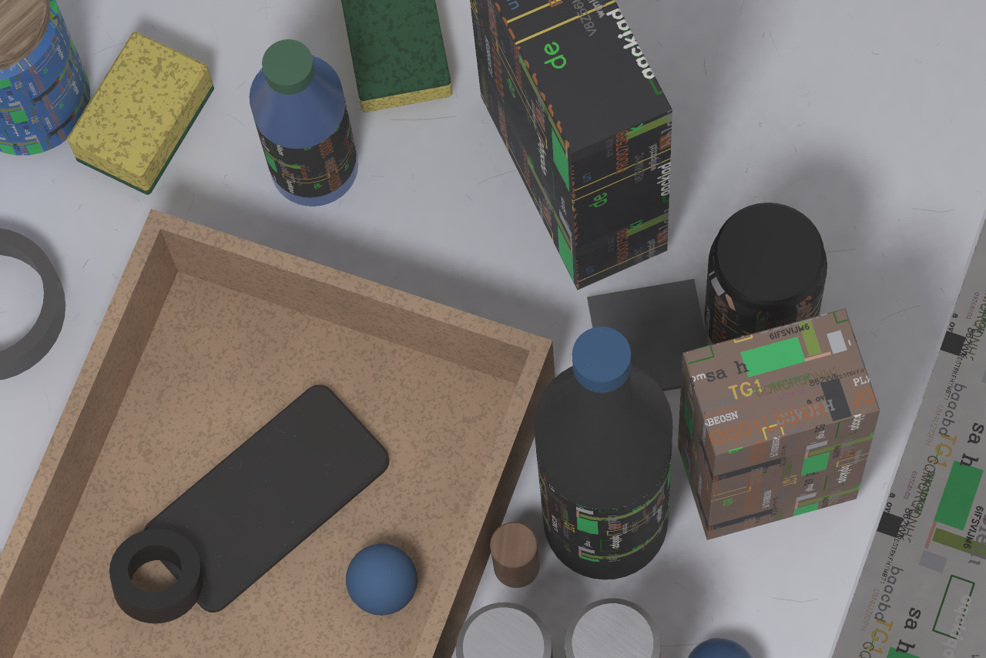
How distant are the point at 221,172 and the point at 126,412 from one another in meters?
0.170

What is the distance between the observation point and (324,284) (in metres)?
1.712

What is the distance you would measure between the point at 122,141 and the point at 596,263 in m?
0.310

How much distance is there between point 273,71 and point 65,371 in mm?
249

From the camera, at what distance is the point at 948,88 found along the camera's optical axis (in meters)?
1.816

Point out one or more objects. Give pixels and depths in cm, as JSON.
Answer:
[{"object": "tile", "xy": [654, 326], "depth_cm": 176.5}]

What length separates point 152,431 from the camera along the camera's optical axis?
175.8cm

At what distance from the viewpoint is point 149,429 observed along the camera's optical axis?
1758 millimetres

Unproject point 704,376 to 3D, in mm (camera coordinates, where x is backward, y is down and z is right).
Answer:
(-1575, 26, 117)

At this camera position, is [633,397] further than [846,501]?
No

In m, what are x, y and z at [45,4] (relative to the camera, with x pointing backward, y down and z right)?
(-1.713, -0.196, -0.270)

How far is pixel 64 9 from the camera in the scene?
6.115 feet

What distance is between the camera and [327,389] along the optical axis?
175.4 centimetres

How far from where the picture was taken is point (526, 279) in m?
1.784

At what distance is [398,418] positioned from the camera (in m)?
1.753

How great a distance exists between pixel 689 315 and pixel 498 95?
7.14 inches
